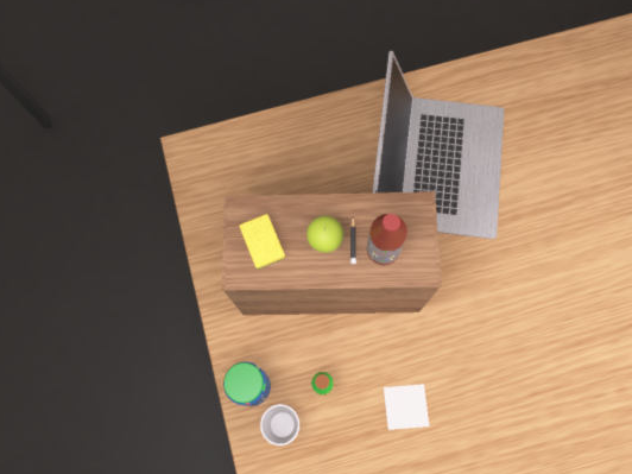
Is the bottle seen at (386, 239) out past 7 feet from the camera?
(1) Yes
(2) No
(2) No

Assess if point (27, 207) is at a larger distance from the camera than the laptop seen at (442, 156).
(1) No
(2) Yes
(2) Yes

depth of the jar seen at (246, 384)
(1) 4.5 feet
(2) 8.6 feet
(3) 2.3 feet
(1) 4.5 feet

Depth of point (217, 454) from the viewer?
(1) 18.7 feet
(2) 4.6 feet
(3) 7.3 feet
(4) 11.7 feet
(3) 7.3 feet

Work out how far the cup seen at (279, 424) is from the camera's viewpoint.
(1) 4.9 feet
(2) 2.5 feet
(1) 4.9 feet

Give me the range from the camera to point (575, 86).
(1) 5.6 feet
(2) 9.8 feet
(1) 5.6 feet

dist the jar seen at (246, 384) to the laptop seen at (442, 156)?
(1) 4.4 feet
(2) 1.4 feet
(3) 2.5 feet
(3) 2.5 feet

